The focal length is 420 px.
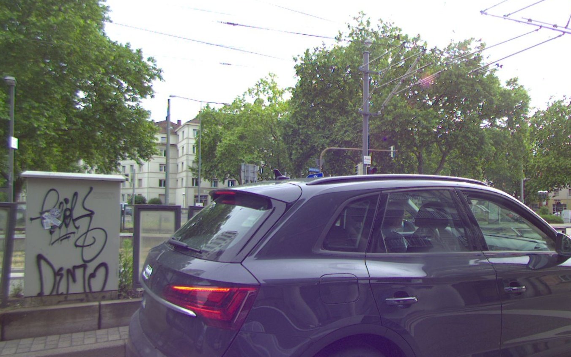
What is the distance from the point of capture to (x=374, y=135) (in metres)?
38.3

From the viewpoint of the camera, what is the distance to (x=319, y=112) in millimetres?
46189

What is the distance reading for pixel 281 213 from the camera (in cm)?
225

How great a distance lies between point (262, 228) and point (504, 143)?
48853mm

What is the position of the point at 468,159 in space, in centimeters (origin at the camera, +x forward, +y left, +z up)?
(4805, -2197, 222)

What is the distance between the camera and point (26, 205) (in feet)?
13.8

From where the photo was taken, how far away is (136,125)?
108 ft

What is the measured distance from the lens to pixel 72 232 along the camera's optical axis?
434 cm

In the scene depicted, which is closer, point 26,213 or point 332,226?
point 332,226

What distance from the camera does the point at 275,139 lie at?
56.3m

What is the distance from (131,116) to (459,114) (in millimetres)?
27193

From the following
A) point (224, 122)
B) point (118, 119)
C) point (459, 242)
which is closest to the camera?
point (459, 242)

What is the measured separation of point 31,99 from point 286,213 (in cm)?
2802

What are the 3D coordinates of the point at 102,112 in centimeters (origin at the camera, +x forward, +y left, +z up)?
(3158, 1297, 448)

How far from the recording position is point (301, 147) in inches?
2045

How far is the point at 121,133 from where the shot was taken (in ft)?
107

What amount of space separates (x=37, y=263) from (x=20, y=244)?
0.22m

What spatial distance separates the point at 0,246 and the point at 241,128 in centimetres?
5236

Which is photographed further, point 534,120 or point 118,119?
point 534,120

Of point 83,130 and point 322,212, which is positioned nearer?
point 322,212

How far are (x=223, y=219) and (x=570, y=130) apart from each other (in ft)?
32.6

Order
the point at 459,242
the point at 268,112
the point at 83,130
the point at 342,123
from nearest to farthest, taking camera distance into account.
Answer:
the point at 459,242 < the point at 83,130 < the point at 342,123 < the point at 268,112

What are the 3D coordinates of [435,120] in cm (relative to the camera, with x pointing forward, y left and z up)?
(3625, -1339, 499)
